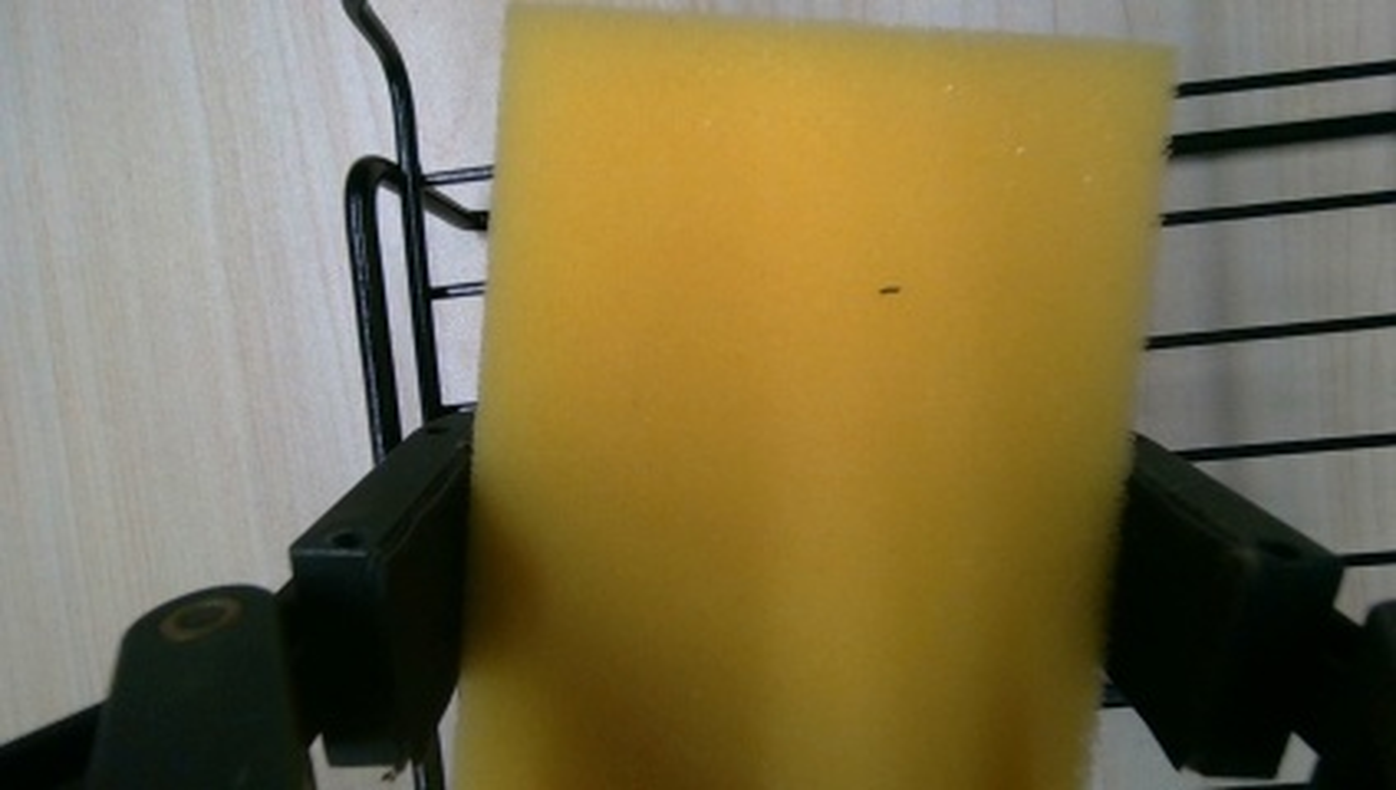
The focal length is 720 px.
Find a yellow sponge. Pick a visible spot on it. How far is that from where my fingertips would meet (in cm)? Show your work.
Where the fingertips would meet: pixel (753, 436), depth ~ 11.2 cm
Yellow sponge: pixel (821, 241), depth ~ 7.1 cm
Ahead = object depth - fingertip depth = 7.1 - 11.2 = -4.1 cm
Right of the fingertips ~ 0.4 cm
Down from the fingertips ~ -2.2 cm
Total distance = sqrt(ahead**2 + right**2 + down**2) = sqrt((-4.1)**2 + 0.4**2 + (-2.2)**2) = 4.7 cm
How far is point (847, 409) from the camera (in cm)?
7.1
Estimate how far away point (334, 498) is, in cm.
14.9
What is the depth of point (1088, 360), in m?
0.065
